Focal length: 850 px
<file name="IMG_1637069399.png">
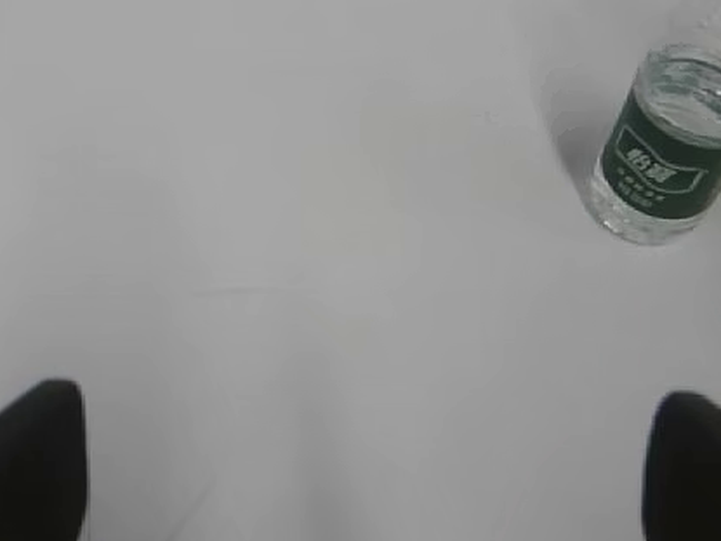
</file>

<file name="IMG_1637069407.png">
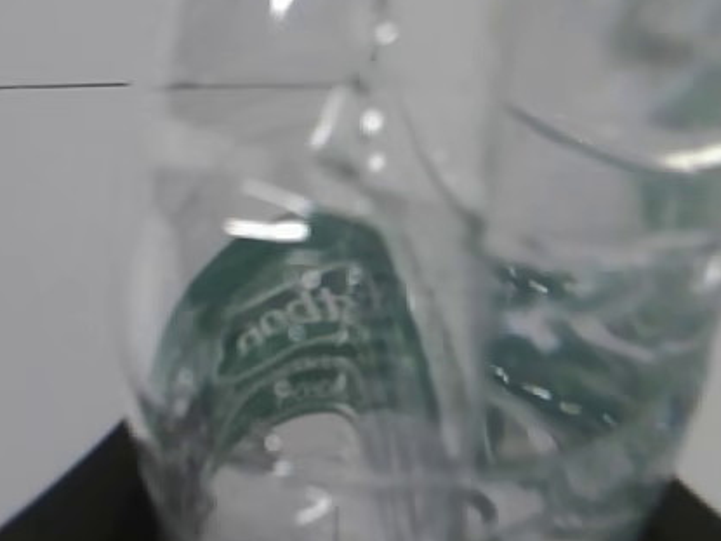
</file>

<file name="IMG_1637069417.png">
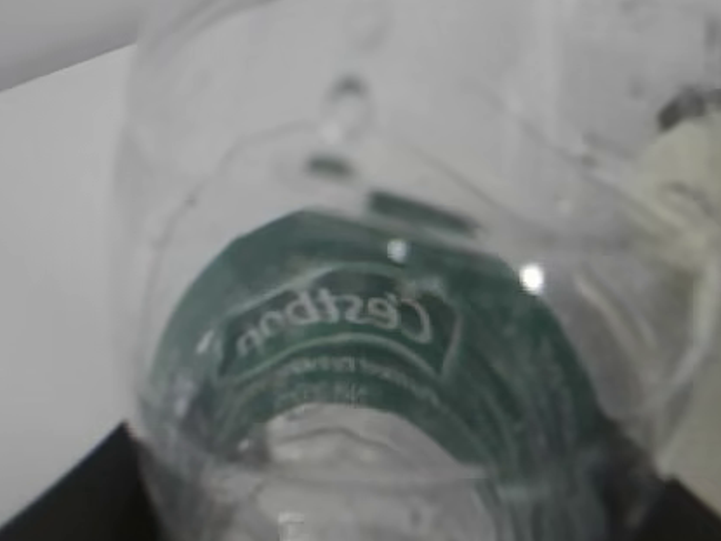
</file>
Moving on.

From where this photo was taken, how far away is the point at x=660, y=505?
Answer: 9.1 cm
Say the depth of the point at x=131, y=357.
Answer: 30.2 cm
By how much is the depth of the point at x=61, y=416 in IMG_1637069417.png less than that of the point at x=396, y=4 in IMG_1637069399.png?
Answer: 24.5 cm
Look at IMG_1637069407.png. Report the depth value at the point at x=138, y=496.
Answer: 9.1 cm
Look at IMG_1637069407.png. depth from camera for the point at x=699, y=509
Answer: 8.8 cm
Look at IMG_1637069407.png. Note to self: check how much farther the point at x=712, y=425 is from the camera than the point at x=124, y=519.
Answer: 31.3 cm
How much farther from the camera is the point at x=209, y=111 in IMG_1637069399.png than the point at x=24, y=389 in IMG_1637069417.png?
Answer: 17.1 cm
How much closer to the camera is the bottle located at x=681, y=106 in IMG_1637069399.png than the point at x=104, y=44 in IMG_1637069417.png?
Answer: 14.8 cm
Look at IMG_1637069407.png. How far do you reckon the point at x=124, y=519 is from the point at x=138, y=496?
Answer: 0.4 cm
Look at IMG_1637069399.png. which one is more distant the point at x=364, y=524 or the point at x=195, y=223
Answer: the point at x=195, y=223
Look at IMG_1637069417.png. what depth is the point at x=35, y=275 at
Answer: 33.7 cm
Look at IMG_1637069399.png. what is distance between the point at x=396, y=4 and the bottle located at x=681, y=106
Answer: 22.0 cm
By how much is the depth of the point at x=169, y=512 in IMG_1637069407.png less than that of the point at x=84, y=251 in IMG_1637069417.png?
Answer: 24.7 cm
